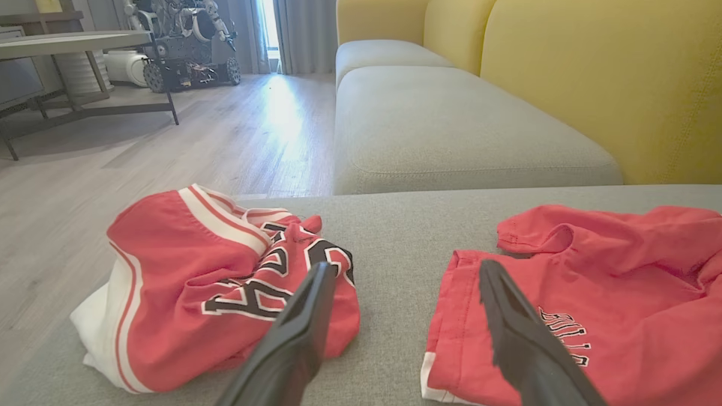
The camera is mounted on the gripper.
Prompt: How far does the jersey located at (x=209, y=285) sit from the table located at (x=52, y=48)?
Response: Just about 6.7 ft.

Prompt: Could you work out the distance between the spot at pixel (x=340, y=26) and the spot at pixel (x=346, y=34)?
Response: roughly 0.2 ft

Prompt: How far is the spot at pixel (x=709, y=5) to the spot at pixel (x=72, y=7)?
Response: It comes to 11.6 ft.

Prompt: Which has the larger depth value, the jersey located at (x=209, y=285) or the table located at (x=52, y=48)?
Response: Farther: the table

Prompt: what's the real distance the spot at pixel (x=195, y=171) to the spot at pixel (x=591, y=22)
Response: Roughly 4.7 ft in a straight line.

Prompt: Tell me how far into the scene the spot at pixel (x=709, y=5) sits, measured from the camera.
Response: Maybe 1.8 ft.

